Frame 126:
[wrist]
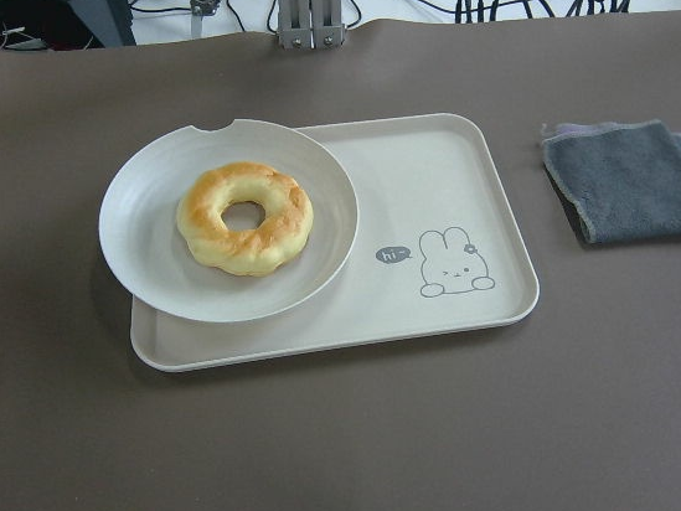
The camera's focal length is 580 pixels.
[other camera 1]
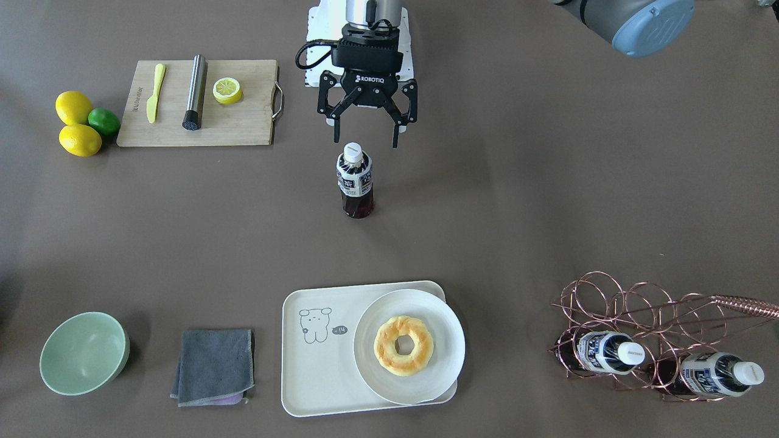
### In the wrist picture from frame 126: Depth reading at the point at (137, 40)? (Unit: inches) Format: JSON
{"value_in": 31}

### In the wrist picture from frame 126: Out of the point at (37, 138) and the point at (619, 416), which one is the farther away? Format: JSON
{"value": "point at (37, 138)"}

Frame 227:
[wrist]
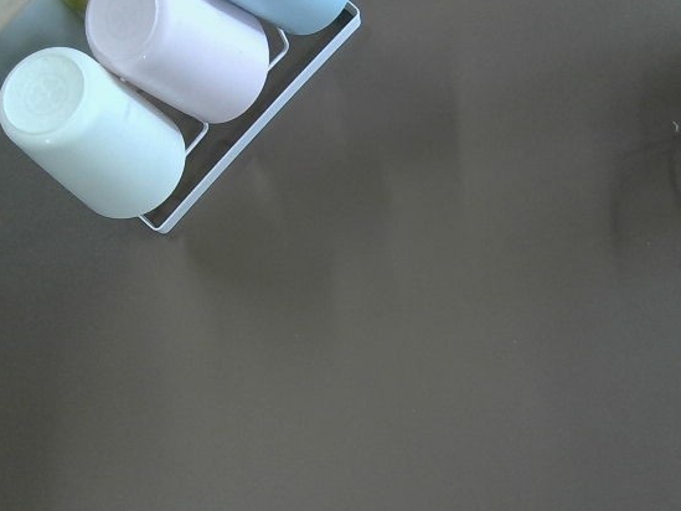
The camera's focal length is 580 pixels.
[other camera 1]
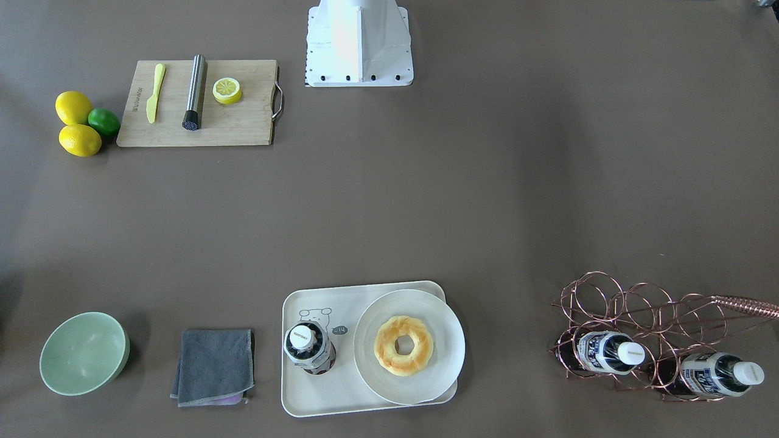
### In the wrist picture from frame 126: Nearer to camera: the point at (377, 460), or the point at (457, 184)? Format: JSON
{"value": "point at (377, 460)"}

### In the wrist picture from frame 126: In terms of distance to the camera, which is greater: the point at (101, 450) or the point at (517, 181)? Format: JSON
{"value": "point at (517, 181)"}

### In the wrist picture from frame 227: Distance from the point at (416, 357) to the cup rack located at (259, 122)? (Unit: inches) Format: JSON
{"value_in": 8}

